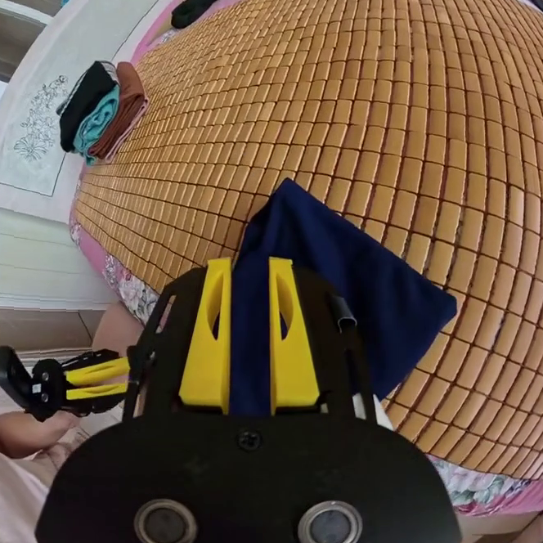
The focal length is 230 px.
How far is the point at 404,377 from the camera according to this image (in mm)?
192

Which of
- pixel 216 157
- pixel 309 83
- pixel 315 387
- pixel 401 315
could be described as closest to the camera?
pixel 315 387

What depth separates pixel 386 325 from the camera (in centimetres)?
20.3

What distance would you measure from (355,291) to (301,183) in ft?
0.496

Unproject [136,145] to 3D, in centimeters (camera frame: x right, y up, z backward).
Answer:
(-39.0, 36.9, -53.9)

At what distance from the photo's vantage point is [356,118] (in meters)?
0.255

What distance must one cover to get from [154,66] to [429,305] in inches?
43.71

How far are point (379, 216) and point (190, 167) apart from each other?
0.342 metres

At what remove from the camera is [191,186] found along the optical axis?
38.2 centimetres

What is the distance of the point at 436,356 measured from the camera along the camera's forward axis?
0.192 metres

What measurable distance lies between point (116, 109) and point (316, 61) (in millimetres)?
574

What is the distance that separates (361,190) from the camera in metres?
0.247

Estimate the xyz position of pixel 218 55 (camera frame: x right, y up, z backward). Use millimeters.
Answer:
(-115, 532, -402)

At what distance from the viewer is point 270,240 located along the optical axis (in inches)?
10.79

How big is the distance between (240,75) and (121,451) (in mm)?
546

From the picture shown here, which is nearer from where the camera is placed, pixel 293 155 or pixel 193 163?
pixel 293 155

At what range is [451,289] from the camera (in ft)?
0.640

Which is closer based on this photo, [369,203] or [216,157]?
[369,203]

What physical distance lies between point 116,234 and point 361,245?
59.0cm

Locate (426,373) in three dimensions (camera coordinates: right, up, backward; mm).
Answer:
(160, -104, -195)

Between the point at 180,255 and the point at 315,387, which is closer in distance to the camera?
the point at 315,387

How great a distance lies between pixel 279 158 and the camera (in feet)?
0.995

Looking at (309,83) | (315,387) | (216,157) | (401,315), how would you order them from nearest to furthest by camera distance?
1. (315,387)
2. (401,315)
3. (309,83)
4. (216,157)
